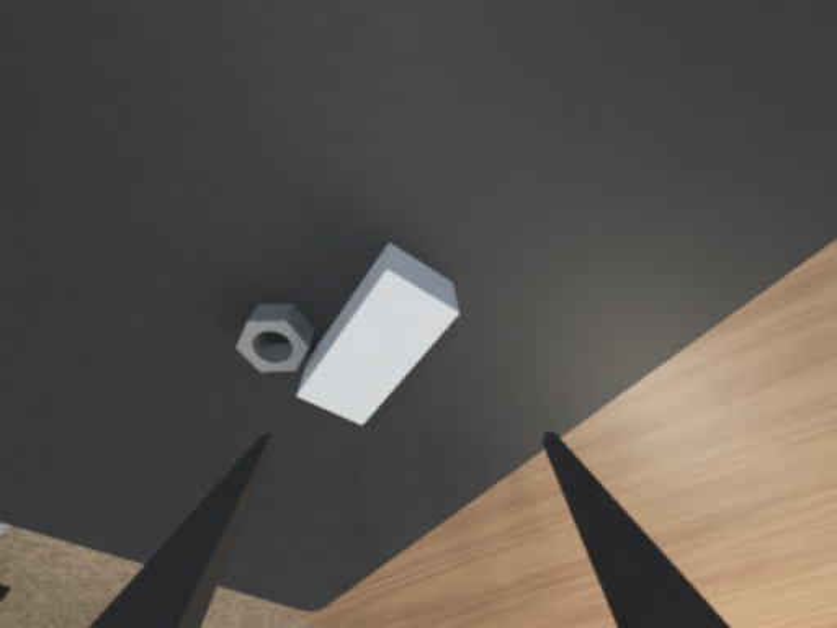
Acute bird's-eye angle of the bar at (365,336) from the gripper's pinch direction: 56 degrees
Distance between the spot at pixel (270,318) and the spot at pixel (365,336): 1.6in
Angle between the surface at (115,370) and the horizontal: 0 degrees
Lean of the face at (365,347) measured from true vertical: 90 degrees
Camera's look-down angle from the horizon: 58 degrees
